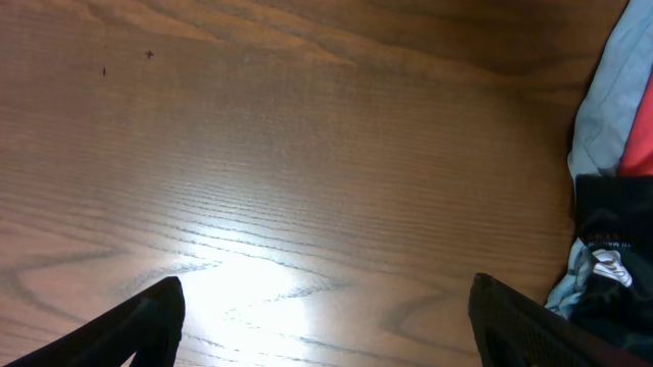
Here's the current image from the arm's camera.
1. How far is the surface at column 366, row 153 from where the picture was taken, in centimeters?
The depth is 27.0 centimeters.
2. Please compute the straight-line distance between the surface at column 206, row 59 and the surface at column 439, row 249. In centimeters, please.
About 24.6 centimeters.
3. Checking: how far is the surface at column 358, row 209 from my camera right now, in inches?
About 10.9 inches.
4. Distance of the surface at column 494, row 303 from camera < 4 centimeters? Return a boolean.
false
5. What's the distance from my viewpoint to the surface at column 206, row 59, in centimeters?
It's roughly 25.7 centimeters from the lens.
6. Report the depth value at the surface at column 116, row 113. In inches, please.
The surface at column 116, row 113 sits about 10.3 inches away.
